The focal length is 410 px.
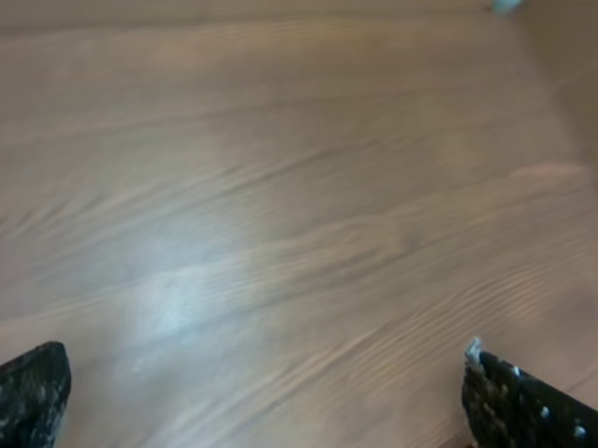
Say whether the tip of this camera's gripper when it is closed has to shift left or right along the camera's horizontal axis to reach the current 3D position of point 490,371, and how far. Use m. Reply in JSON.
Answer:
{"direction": "right", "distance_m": 0.048}

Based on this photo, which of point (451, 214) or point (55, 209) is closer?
point (55, 209)

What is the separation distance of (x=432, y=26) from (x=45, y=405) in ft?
3.091

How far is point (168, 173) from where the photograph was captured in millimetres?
540

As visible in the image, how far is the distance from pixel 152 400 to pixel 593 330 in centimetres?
77.3

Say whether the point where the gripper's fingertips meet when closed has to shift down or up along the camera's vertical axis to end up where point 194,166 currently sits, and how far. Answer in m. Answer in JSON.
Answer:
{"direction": "up", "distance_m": 0.115}

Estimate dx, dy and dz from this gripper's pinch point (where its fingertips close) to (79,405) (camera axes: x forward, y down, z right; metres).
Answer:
(0.330, 0.165, -0.234)

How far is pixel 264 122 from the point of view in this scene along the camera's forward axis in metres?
0.623

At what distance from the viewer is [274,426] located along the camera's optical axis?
0.501m

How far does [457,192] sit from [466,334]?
24.5cm

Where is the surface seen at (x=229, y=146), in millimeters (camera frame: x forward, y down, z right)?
(588, -114, -102)

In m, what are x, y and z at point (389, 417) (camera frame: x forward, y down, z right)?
(0.565, 0.268, 0.124)

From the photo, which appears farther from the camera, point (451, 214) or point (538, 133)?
point (538, 133)

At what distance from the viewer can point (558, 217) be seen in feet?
2.693

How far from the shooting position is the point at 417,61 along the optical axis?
0.798 metres

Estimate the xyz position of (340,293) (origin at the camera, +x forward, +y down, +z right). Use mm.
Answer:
(589, 100, 59)

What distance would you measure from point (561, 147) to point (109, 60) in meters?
0.891

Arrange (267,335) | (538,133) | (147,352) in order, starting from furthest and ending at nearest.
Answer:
(538,133), (267,335), (147,352)

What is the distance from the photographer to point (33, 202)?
46.3 cm

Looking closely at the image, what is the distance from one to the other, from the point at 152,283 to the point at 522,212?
2.217 feet

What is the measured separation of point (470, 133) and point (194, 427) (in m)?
0.692

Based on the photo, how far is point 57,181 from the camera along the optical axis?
1.579 ft

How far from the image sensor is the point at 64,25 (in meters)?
0.540

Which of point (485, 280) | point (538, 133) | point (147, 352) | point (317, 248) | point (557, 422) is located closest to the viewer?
point (557, 422)

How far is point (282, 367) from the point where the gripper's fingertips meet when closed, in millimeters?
457

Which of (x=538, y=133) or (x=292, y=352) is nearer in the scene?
(x=292, y=352)

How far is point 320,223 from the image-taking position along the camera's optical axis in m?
0.610
